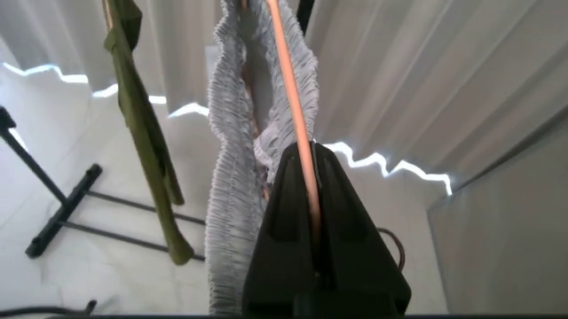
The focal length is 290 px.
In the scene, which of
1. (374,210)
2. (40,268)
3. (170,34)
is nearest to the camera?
(40,268)

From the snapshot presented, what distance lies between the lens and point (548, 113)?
3.705 feet

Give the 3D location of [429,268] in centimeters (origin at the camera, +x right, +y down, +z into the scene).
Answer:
(67.4, 50.7, 129.9)

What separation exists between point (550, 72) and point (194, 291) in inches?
61.17

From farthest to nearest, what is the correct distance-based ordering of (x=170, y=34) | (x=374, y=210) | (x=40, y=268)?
(x=374, y=210) → (x=170, y=34) → (x=40, y=268)

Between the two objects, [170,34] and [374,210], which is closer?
[170,34]

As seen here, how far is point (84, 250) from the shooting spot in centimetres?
104.5

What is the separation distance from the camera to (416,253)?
4.364 ft

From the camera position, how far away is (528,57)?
1024 millimetres

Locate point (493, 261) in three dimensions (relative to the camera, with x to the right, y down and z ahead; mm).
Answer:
(800, 395, 1075)

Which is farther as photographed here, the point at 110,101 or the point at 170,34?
the point at 110,101

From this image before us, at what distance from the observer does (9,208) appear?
1.072m

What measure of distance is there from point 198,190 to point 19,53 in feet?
3.766

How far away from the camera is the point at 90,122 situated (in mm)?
1376

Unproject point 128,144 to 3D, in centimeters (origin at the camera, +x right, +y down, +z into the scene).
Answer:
(-73.4, -6.5, 134.8)

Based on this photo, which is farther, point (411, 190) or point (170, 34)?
point (411, 190)

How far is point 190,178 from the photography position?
1.316 metres

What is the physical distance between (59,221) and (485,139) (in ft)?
6.095

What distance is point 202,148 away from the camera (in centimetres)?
142.4

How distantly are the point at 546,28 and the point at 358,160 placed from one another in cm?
90.0

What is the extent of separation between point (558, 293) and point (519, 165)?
49.1cm

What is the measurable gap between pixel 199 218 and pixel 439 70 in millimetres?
1143

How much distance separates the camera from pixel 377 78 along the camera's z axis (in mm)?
1192
